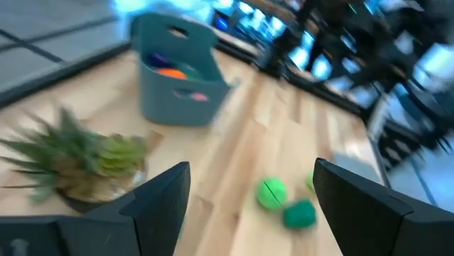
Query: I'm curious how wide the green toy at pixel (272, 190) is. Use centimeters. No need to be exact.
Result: 5
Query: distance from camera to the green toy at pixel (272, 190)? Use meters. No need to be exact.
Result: 0.37
